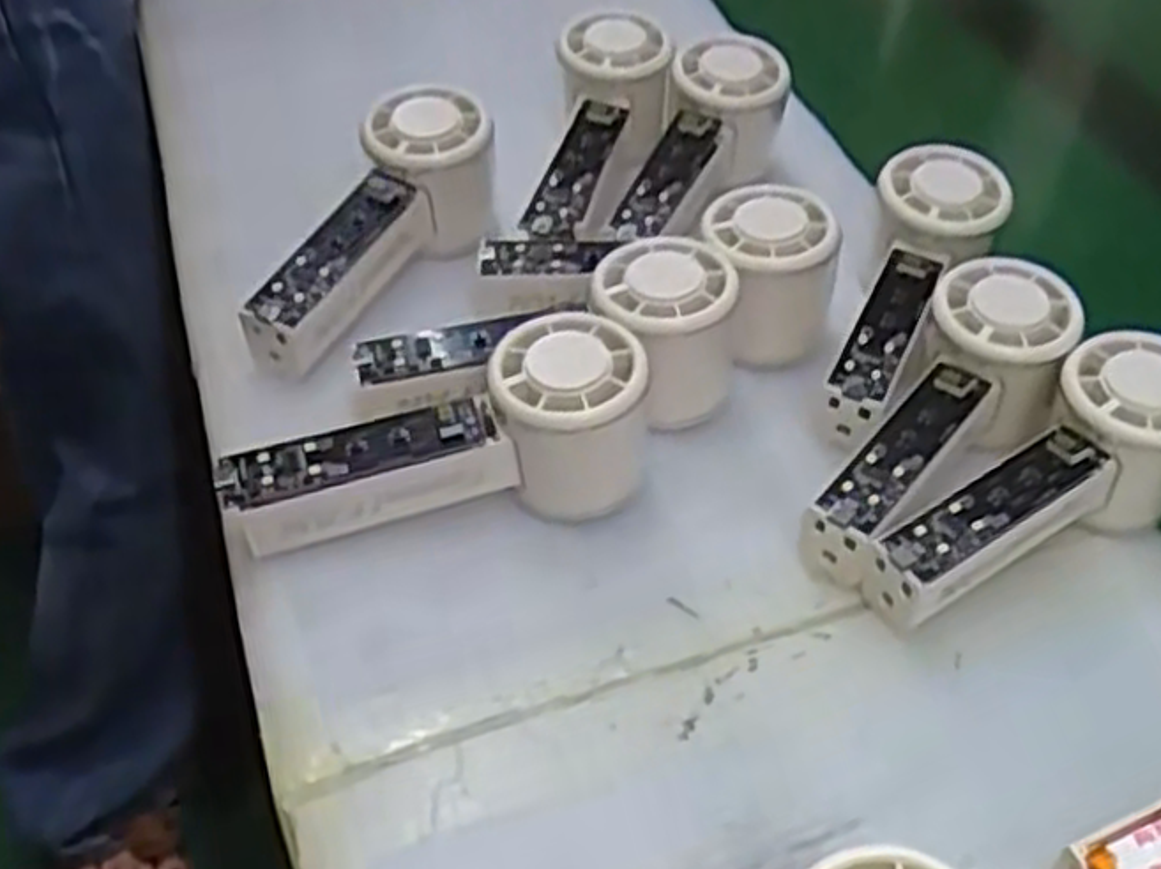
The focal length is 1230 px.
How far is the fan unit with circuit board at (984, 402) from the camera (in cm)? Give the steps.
Endpoints: (1039, 264), (855, 588)
Actual size ~ 14.6 cm
Size in the image = sqrt((1039 - 855)**2 + (588 - 264)**2) = 373 px
Depth = focal length * actual size / size in the image = 1230 * 14.6 / 373 = 48.1 cm
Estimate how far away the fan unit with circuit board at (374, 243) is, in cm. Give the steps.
Endpoints: (472, 94), (284, 378)
Actual size ~ 15.0 cm
Size in the image = sqrt((472 - 284)**2 + (378 - 94)**2) = 341 px
Depth = focal length * actual size / size in the image = 1230 * 15.0 / 341 = 54.1 cm
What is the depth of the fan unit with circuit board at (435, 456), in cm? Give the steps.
Endpoints: (212, 475), (648, 426)
Actual size ~ 16.0 cm
Size in the image = sqrt((648 - 212)**2 + (475 - 426)**2) = 439 px
Depth = focal length * actual size / size in the image = 1230 * 16.0 / 439 = 44.8 cm
